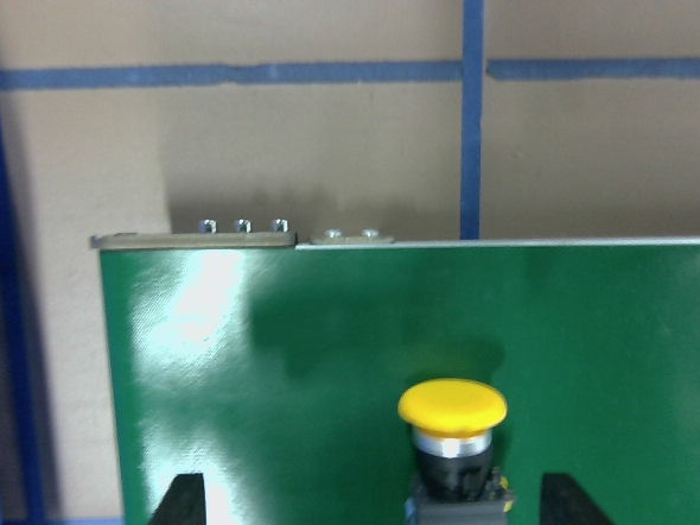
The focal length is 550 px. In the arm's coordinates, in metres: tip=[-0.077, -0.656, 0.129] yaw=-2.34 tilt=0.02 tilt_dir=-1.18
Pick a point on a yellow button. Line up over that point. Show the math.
Yellow button: pixel (441, 406)
Where the gripper would land: (365, 410)
Error right in the picture ≈ 0.030 m
Error up in the picture ≈ 0.004 m
Picture right, in the arm's axes = (cos(yaw), sin(yaw)) = (cos(-2.34), sin(-2.34)) = (-0.696, -0.718)
Picture up, in the arm's axes = (-sin(yaw), cos(yaw)) = (0.718, -0.696)
Move = error right · picture right + error up · picture up = 0.030 · (-0.696, -0.718) + 0.004 · (0.718, -0.696) = (-0.018, -0.024) m
Target = tip + move = (-0.077, -0.656) + (-0.018, -0.024) = (-0.095, -0.680) m
Length of the move = √((-0.018)² + (-0.024)²) = 0.030 m
Lined up before moving (within 0.02 m)? 0.030 ≥ 0.02, so no
